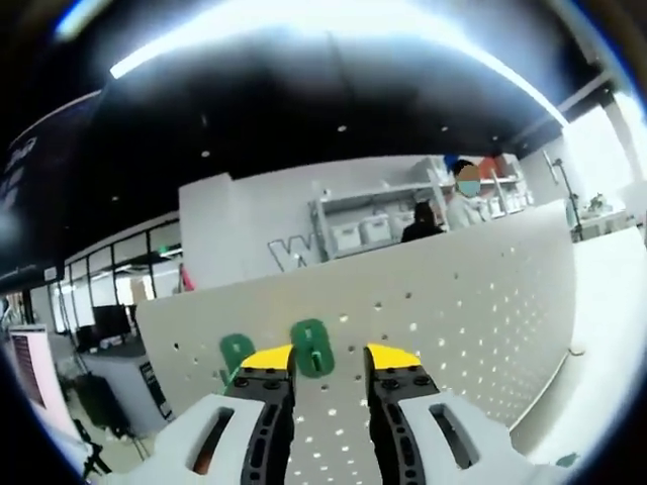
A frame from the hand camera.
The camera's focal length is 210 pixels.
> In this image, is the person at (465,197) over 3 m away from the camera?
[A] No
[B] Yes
[A]
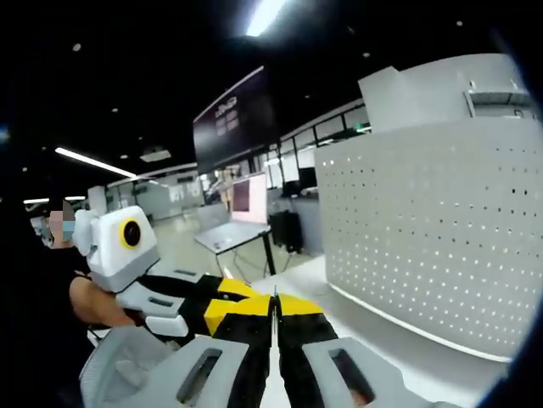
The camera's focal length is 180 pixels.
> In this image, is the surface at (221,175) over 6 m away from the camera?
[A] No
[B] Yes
[A]
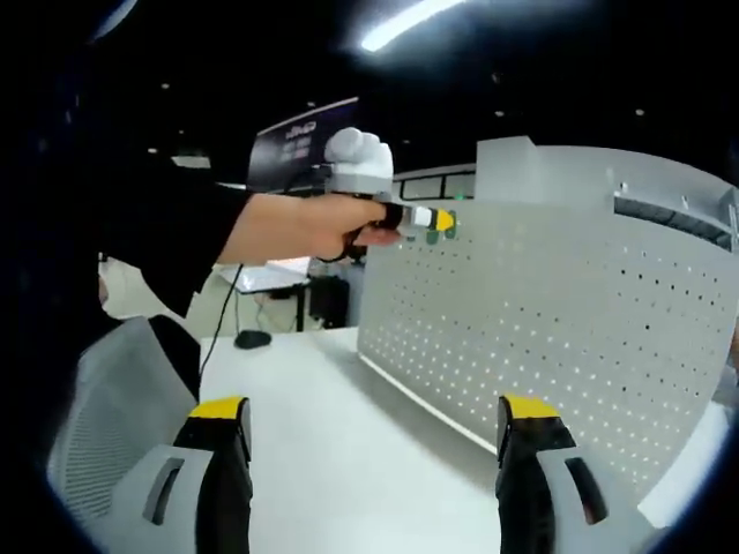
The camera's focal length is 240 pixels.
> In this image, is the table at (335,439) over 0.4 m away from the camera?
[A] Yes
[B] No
[B]
